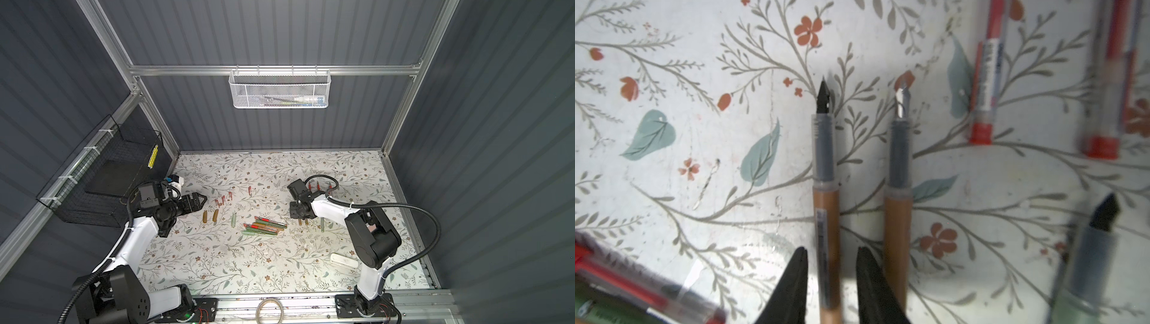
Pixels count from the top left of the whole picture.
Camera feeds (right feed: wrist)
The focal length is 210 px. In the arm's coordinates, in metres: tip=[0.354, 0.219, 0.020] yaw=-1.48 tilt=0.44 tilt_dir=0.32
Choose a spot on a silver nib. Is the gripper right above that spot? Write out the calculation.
Silver nib: at (902, 105)
Going straight down, the gripper lands at: (836, 260)
Error right in the image ≈ 0.029 m
Error up in the image ≈ 0.065 m
Image right, in the arm's axes = (cos(yaw), sin(yaw)) = (cos(-1.48), sin(-1.48)) = (0.091, -0.996)
Image up, in the arm's axes = (-sin(yaw), cos(yaw)) = (0.996, 0.091)
Move = error right × image right + error up × image up = 0.029 × (0.091, -0.996) + 0.065 × (0.996, 0.091) = (0.067, -0.023) m
Goal = tip + move = (0.354, 0.219) + (0.067, -0.023) = (0.421, 0.196) m
Distance to move = √(0.067² + (-0.023)²) = 0.071 m
Lined up (within 0.02 m)? 0.071 ≥ 0.02, so no
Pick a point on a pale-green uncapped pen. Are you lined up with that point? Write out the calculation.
Pale-green uncapped pen: at (1088, 268)
Going straight down, the gripper lands at: (836, 260)
Error right in the image ≈ 0.101 m
Error up in the image ≈ 0.004 m
Image right, in the arm's axes = (cos(yaw), sin(yaw)) = (cos(-1.48), sin(-1.48)) = (0.091, -0.996)
Image up, in the arm's axes = (-sin(yaw), cos(yaw)) = (0.996, 0.091)
Move = error right × image right + error up × image up = 0.101 × (0.091, -0.996) + 0.004 × (0.996, 0.091) = (0.013, -0.100) m
Goal = tip + move = (0.354, 0.219) + (0.013, -0.100) = (0.367, 0.119) m
Distance to move = √(0.013² + (-0.100)²) = 0.101 m
Lined up (within 0.02 m)? 0.101 ≥ 0.02, so no
